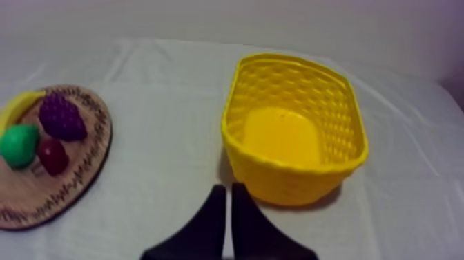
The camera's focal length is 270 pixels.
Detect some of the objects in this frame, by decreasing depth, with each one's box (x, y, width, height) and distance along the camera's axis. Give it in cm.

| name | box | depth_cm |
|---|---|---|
| yellow basket | [222, 54, 146, 151] | 44.8 |
| yellow toy banana | [0, 91, 46, 47] | 35.4 |
| purple toy grapes | [39, 93, 48, 48] | 35.3 |
| red toy fruit | [37, 139, 32, 37] | 31.4 |
| green toy fruit | [0, 125, 39, 44] | 30.2 |
| round wooden board | [0, 85, 112, 145] | 29.3 |

